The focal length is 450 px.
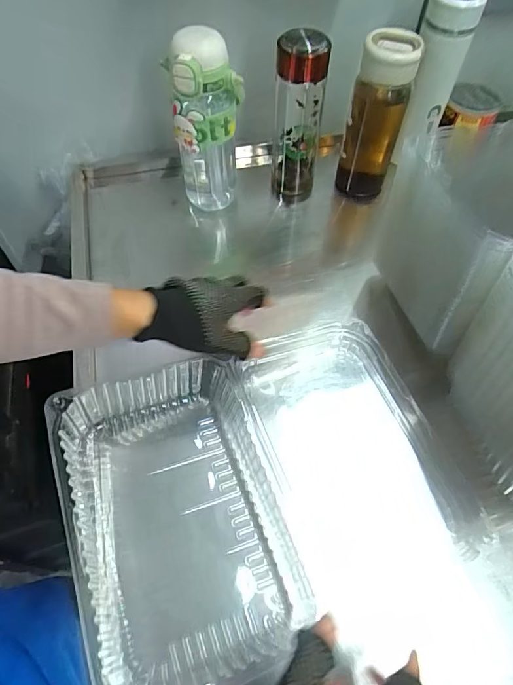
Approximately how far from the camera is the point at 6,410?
654mm

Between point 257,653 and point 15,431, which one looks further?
point 15,431

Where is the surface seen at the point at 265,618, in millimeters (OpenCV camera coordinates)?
(8, 239, 388)

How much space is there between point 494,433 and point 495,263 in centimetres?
16.3

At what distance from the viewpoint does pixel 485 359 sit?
410 mm

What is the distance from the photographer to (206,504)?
44.0 centimetres

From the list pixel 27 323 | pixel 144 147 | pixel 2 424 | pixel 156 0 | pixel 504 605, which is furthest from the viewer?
pixel 144 147

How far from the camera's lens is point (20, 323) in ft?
1.174

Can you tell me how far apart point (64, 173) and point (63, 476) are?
502 millimetres

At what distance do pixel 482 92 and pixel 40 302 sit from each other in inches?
26.77

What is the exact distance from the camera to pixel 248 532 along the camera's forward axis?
0.428 metres

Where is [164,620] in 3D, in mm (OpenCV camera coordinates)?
(-78, 237, 382)

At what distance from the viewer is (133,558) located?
41.4 centimetres

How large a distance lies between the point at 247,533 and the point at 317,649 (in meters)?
0.142

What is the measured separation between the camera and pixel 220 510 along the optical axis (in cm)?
43.7

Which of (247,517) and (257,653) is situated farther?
(247,517)

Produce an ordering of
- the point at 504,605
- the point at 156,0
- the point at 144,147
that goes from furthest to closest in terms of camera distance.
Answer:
the point at 144,147
the point at 156,0
the point at 504,605

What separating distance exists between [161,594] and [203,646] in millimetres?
54

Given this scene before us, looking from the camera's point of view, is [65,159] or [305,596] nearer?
[305,596]

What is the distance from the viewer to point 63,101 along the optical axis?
2.113 feet

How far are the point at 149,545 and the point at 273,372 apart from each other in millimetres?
226

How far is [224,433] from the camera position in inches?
18.90

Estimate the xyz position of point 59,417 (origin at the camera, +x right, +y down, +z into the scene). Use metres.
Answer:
(-0.177, 0.068, 0.404)
